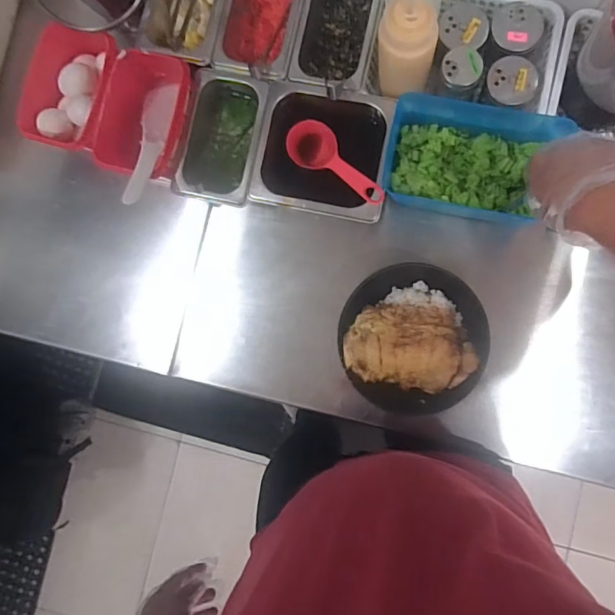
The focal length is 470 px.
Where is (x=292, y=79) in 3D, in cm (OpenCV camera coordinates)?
(-1.8, -30.2, 59.5)

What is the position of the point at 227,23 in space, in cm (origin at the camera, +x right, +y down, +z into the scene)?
(-10.6, -38.7, 61.8)

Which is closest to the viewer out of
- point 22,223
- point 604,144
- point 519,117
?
point 604,144

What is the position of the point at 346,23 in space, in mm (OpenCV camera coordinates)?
(56, -403, 625)

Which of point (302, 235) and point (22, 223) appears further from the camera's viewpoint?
point (22, 223)

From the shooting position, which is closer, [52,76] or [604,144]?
[604,144]

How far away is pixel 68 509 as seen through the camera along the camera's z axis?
5.063 feet

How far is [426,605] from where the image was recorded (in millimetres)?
277

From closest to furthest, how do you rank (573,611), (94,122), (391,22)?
(573,611)
(391,22)
(94,122)

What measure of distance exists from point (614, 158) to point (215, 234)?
1.717ft

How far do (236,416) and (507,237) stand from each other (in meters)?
1.031

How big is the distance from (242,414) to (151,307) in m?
0.888

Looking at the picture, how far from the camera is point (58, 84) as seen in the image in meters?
0.646

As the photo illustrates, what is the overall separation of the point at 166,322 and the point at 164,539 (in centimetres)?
111.8

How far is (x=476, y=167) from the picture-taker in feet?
1.932

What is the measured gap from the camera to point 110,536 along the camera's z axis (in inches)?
65.77

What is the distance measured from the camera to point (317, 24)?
2.044 ft

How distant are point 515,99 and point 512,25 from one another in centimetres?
9.3

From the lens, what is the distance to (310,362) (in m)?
0.676

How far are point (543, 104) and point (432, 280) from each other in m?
0.265

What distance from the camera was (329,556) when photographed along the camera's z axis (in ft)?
1.126

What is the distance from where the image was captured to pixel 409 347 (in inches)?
22.68

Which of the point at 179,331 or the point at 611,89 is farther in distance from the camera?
the point at 179,331
